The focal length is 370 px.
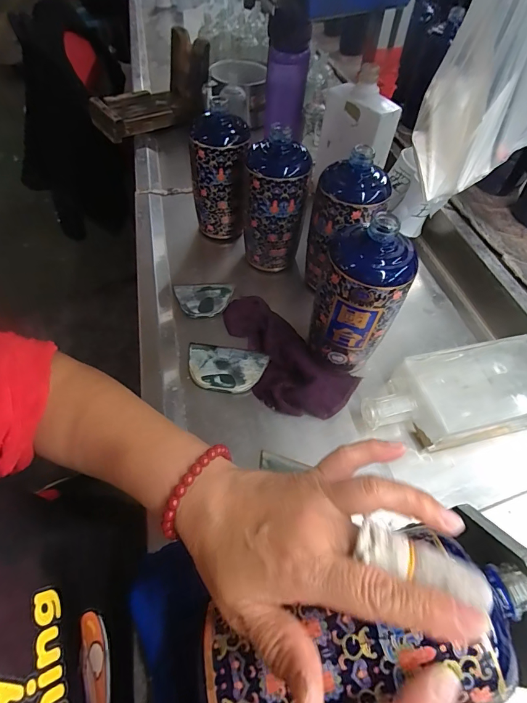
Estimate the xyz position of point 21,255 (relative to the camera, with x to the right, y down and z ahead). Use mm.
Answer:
(-1030, -418, 1532)

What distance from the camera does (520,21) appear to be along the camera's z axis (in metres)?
0.288

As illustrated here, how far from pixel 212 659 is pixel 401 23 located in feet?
2.258

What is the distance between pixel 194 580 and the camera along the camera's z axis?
0.944 ft

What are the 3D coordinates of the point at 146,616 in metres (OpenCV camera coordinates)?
(-0.084, 0.184, 0.284)

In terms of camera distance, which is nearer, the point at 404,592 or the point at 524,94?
the point at 404,592

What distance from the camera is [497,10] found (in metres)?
0.290

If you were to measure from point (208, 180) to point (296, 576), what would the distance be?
0.451 m

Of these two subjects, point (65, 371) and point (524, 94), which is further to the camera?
point (524, 94)

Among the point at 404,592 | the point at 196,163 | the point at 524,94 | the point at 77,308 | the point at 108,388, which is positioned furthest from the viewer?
the point at 77,308

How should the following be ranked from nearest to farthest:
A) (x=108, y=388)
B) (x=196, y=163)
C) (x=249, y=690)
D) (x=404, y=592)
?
(x=404, y=592) → (x=249, y=690) → (x=108, y=388) → (x=196, y=163)

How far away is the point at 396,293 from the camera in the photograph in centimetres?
32.8

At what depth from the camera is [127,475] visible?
263mm

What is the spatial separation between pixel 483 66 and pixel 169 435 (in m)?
0.417

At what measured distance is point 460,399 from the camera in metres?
0.387

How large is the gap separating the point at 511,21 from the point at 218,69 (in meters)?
0.610

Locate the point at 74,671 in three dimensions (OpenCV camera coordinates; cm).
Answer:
(-11.5, 19.1, 24.6)

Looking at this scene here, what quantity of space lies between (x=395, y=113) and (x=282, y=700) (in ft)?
1.967

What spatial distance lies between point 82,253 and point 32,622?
1.516m

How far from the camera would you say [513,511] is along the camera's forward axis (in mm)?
331

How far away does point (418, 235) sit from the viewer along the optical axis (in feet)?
1.980

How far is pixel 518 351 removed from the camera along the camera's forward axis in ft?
1.391
